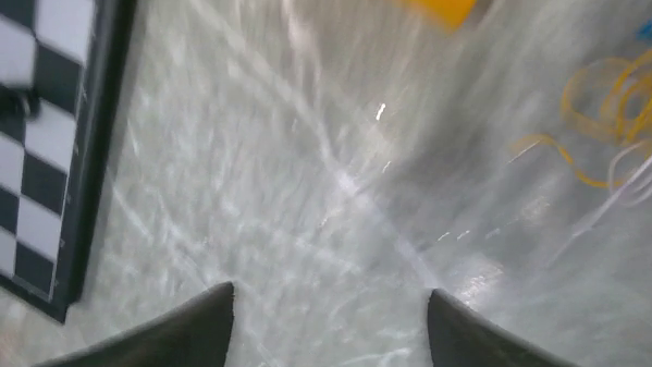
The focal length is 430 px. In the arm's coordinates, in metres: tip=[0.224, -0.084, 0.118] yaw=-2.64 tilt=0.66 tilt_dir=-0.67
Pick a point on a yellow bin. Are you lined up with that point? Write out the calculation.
Yellow bin: at (451, 0)
Spot straight below the gripper: (390, 228)
Offset right in the picture: about 0.030 m
Offset up in the picture: about 0.106 m
Picture right, in the arm's axes = (cos(yaw), sin(yaw)) = (cos(-2.64), sin(-2.64)) = (-0.877, -0.481)
Picture up, in the arm's axes = (-sin(yaw), cos(yaw)) = (0.481, -0.877)
Move = offset right * picture right + offset up * picture up = 0.030 * (-0.877, -0.481) + 0.106 * (0.481, -0.877) = (0.025, -0.107) m
New position = tip + move = (0.224, -0.084) + (0.025, -0.107) = (0.249, -0.191) m
Distance to move = sqrt(0.025^2 + (-0.107)^2) = 0.110 m
Lined up (within 0.02 m)? 0.110 >= 0.02, so no
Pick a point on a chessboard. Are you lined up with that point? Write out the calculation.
Chessboard: at (63, 29)
Spot straight below the gripper: (390, 228)
Offset right in the picture: about -0.190 m
Offset up in the picture: about 0.107 m
Picture right, in the arm's axes = (cos(yaw), sin(yaw)) = (cos(-2.64), sin(-2.64)) = (-0.877, -0.481)
Picture up, in the arm's axes = (-sin(yaw), cos(yaw)) = (0.481, -0.877)
Move = offset right * picture right + offset up * picture up = -0.190 * (-0.877, -0.481) + 0.107 * (0.481, -0.877) = (0.218, -0.002) m
New position = tip + move = (0.224, -0.084) + (0.218, -0.002) = (0.442, -0.086) m
Distance to move = sqrt(0.218^2 + (-0.002)^2) = 0.218 m
Lined up (within 0.02 m)? 0.218 >= 0.02, so no
